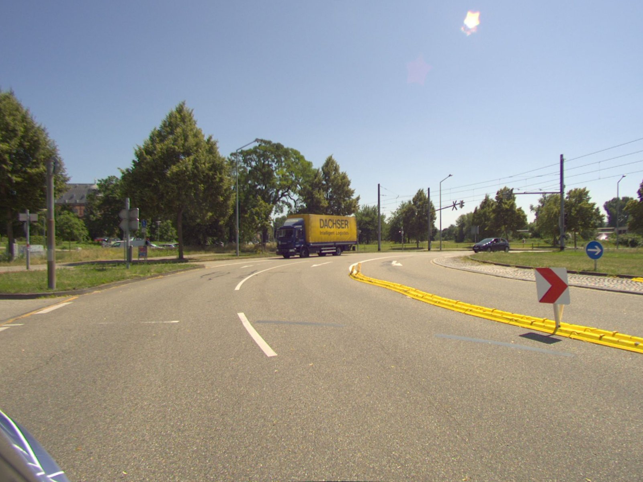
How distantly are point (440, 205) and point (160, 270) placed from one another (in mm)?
54140

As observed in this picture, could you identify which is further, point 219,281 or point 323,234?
point 323,234

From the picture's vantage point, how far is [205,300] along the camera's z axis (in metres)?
9.15

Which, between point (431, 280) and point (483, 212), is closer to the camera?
point (431, 280)

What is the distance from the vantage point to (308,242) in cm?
3343

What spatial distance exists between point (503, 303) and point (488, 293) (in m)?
1.36

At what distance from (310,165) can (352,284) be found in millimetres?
41978

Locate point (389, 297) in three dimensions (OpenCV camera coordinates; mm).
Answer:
(1471, 1182, 8604)

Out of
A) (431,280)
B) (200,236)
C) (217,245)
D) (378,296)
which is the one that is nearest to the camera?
(378,296)

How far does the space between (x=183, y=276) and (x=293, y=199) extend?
38615mm

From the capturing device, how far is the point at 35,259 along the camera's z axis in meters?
29.6

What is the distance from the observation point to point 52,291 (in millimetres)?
10965

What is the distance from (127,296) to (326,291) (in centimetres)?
507

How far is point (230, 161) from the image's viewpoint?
31848 millimetres

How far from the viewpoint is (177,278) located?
15.7 meters

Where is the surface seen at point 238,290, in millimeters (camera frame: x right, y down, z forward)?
(-2230, 1287, 10916)

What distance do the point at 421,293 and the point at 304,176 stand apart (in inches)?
1928

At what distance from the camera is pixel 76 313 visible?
8.23 m

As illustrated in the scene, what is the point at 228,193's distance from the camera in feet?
109

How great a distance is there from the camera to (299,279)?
1323 centimetres

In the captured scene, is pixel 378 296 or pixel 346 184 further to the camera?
pixel 346 184

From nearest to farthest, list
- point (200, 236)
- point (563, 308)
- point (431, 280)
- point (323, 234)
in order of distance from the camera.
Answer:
point (563, 308)
point (431, 280)
point (323, 234)
point (200, 236)

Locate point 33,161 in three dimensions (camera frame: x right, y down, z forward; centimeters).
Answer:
(-2031, -549, 2934)
